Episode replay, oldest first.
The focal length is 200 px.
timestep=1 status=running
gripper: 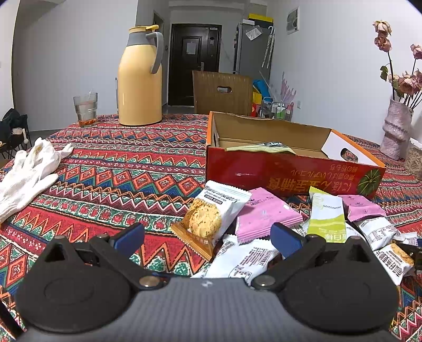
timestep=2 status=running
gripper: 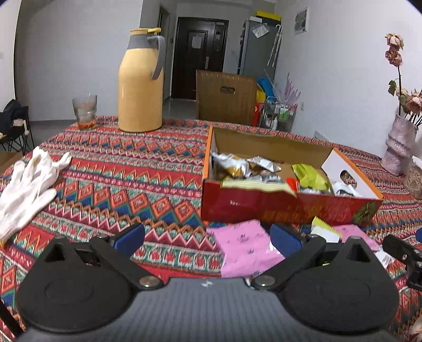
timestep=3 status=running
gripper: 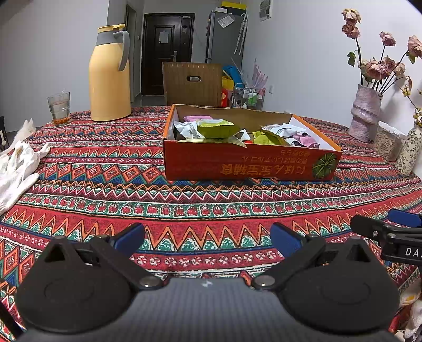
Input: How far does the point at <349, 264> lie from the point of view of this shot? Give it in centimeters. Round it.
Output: The camera is 6 centimetres from the point at <349, 264>.
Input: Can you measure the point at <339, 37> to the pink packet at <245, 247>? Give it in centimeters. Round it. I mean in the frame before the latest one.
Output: About 170 centimetres, straight-line.
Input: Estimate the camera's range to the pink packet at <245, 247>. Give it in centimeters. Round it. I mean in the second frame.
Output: That's 21 centimetres.
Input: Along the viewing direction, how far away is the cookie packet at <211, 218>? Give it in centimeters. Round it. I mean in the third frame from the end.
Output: Depth: 18 centimetres.
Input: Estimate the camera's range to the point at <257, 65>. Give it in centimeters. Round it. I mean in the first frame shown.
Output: 264 centimetres from the camera.
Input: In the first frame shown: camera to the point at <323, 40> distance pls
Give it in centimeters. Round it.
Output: The depth is 115 centimetres.
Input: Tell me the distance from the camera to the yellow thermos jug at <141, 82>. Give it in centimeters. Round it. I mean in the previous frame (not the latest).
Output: It's 46 centimetres away.
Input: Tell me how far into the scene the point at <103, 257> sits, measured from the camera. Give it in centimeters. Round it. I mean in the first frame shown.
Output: Maybe 7 centimetres.
